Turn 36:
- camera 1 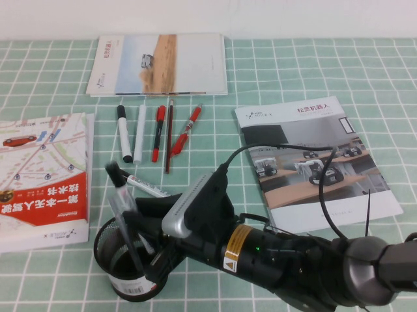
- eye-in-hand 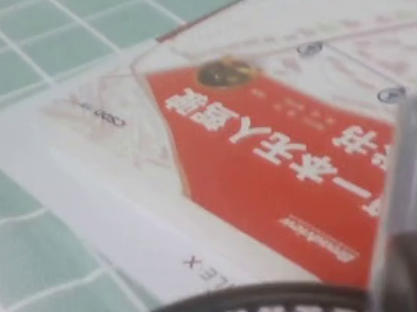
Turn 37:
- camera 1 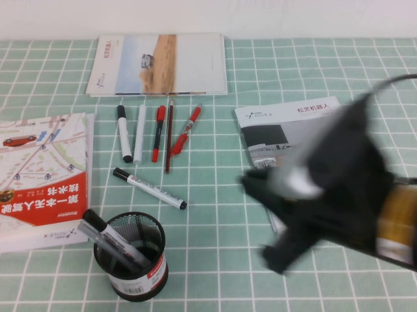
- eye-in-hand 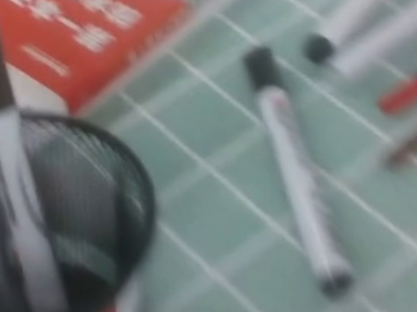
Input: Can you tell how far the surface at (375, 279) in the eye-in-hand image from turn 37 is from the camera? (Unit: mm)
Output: 411 mm.
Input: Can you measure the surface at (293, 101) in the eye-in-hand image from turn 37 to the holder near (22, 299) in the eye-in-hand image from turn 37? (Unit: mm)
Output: 196 mm.
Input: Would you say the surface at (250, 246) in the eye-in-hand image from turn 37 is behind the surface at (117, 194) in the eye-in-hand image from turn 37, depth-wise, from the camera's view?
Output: Yes.
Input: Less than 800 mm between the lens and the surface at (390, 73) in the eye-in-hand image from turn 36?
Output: Yes.
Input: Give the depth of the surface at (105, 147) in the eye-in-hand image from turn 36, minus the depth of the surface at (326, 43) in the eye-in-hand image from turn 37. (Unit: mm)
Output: -126 mm.
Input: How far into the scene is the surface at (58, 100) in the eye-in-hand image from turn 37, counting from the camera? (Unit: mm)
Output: 440 mm.
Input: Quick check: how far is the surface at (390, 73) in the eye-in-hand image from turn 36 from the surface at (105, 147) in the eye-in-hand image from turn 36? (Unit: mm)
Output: 121 mm.
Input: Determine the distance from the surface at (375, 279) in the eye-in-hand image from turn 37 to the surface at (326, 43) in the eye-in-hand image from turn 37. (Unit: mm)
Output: 136 mm.
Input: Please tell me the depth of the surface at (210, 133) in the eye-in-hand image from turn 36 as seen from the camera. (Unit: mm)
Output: 355 mm.
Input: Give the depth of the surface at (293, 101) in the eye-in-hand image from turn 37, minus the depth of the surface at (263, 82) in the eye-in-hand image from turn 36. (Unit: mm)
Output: 90 mm.
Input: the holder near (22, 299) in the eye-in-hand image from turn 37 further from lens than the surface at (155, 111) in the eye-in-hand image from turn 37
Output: No.
